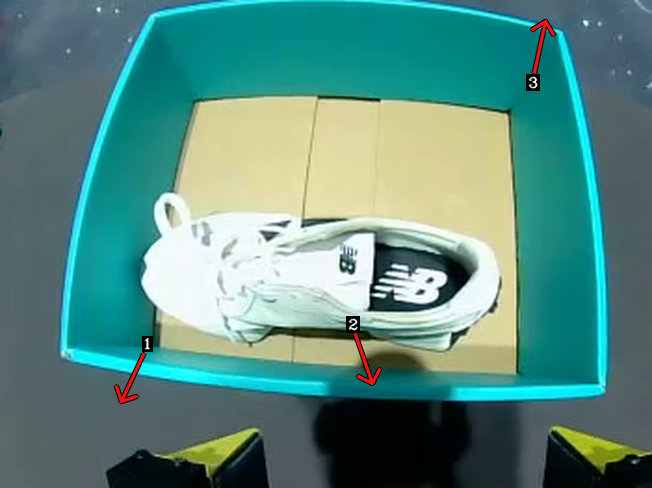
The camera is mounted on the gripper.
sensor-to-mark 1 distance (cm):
34.8
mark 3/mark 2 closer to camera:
mark 2
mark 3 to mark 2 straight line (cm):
54.7
